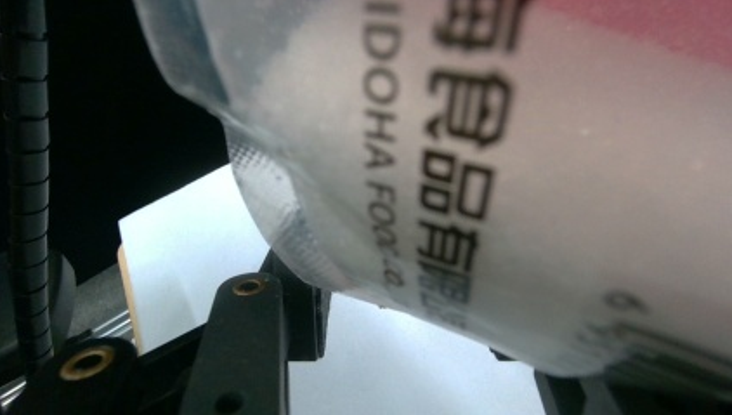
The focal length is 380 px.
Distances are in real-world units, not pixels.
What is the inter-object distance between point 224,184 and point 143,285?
0.115m

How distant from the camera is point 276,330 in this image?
66mm

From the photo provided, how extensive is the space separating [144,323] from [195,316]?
0.039m

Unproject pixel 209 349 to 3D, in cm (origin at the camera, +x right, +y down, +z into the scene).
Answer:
(-2.5, 2.3, 6.1)

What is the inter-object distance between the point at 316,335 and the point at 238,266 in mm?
215

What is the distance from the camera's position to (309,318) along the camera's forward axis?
83 millimetres

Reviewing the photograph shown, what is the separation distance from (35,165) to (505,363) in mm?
210

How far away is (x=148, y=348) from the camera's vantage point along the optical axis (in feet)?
0.813

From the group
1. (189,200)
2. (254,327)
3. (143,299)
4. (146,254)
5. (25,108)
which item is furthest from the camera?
(189,200)

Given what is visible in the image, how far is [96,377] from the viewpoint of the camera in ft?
0.189

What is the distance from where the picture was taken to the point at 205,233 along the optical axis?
31.7 centimetres

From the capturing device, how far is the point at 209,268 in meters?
0.287

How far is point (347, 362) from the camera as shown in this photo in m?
0.213

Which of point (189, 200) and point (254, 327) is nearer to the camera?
point (254, 327)

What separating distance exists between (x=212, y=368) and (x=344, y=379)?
0.164m

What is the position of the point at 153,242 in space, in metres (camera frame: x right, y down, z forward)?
(-0.184, 0.030, 0.324)

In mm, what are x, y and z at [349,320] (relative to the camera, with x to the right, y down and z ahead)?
(-10, 69, 231)

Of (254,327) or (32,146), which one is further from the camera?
(32,146)

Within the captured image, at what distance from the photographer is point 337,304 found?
240mm

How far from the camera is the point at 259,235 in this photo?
30.2cm

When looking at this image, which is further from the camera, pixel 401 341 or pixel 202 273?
pixel 202 273

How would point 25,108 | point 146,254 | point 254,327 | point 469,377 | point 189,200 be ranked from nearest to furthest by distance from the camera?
point 254,327 → point 25,108 → point 469,377 → point 146,254 → point 189,200

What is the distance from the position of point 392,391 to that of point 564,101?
190 mm
